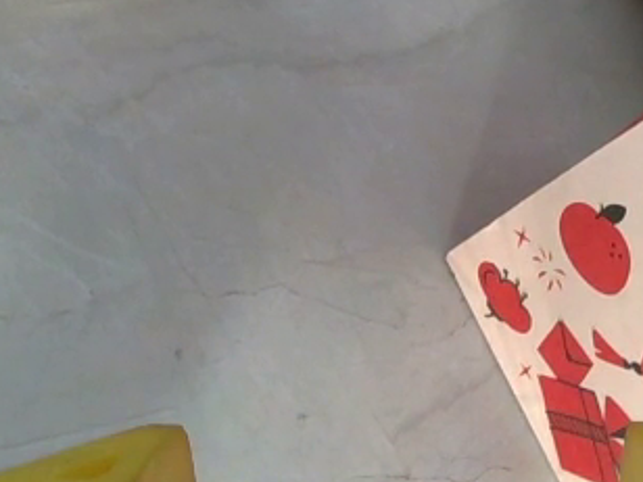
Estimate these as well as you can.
more distant of the spot at (193, 435) / the spot at (103, 451)	The spot at (193, 435)
extra camera distance the spot at (585, 140) compared to the spot at (573, 343)	12 centimeters
the spot at (335, 270) vs the spot at (543, 259) nearer camera	The spot at (543, 259)
range to the spot at (393, 432)	38 centimeters
Euclidean the spot at (585, 140)–the spot at (543, 259)	15 centimeters
